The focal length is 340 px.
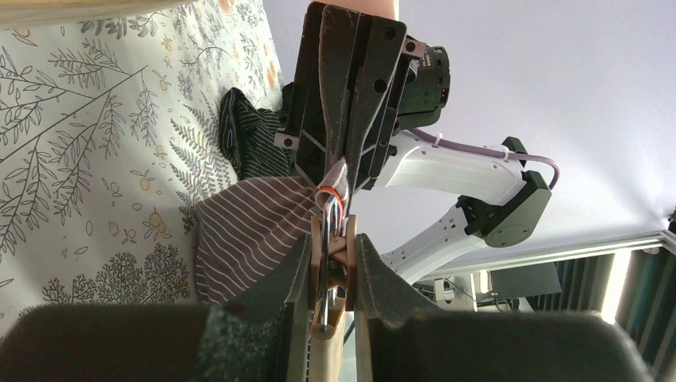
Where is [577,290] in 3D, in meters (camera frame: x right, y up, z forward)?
(1.860, -0.754, 2.651)

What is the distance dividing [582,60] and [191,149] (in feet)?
2.800

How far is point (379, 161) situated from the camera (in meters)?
0.241

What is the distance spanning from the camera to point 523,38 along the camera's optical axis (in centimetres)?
73.9

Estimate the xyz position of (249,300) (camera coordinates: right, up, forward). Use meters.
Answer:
(-0.020, -0.024, 0.076)

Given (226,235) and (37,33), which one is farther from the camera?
(226,235)

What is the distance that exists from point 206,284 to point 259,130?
19.2cm

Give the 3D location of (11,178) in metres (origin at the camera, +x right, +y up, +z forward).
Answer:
(-0.134, 0.006, 0.139)

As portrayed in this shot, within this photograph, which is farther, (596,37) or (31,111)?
(596,37)

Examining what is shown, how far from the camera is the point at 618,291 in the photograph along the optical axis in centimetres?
235.9

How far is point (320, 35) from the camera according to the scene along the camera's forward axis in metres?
0.200

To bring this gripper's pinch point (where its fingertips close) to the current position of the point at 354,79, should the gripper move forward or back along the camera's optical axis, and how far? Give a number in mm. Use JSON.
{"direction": "forward", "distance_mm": 51}

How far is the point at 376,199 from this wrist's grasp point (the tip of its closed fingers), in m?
0.785

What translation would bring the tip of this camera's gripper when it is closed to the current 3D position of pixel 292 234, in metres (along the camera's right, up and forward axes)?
(-0.029, -0.008, 0.081)

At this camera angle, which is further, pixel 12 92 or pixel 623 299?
pixel 623 299

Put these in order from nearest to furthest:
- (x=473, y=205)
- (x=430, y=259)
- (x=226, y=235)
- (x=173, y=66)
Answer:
1. (x=226, y=235)
2. (x=173, y=66)
3. (x=473, y=205)
4. (x=430, y=259)

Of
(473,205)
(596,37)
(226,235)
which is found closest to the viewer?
(226,235)

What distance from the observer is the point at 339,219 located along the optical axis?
0.466 ft

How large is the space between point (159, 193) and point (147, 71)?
9.0 centimetres

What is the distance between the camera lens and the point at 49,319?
0.108ft

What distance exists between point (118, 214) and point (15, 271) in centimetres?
6.2

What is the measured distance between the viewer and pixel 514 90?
2.589ft

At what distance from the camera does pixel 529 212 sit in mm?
423

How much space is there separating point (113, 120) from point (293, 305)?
7.58 inches

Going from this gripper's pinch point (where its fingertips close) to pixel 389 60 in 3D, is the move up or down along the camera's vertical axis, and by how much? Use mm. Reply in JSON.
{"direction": "up", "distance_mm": 98}

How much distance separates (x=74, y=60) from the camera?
0.182 m

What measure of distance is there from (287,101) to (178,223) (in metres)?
0.453
